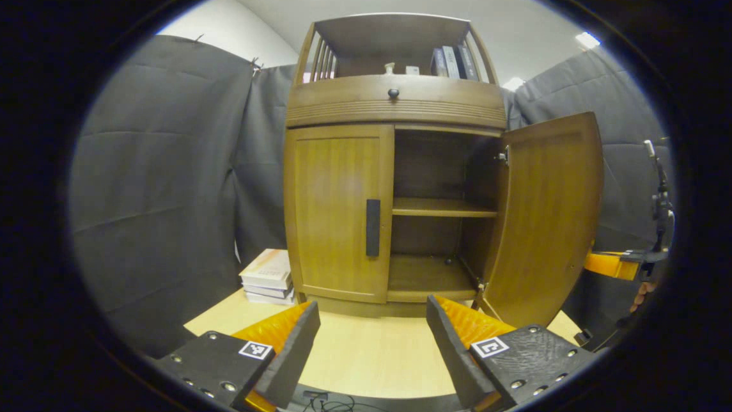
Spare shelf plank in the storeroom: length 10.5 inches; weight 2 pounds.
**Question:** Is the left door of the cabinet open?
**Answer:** No, it's closed.

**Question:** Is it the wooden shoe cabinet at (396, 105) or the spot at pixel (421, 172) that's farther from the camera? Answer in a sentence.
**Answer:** The spot at pixel (421, 172) sits farther back.

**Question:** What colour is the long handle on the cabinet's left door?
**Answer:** The long handle is black.

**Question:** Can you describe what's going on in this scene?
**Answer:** A brown wooden cabinet stands on a pale wooden surface, with one of its lower doors swung open to show shelves inside. A stack of books or papers sits to its left, and dark fabric hangs around the area. Two gripper jaws with orange parts reach in from the bottom of the view.

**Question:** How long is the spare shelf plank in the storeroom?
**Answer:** 10.5 inches

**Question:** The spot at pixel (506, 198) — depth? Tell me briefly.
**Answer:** 41.7 centimetres, roughly.

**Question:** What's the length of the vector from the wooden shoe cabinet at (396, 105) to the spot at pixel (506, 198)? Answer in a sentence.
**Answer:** It's about 37.0 centimetres.

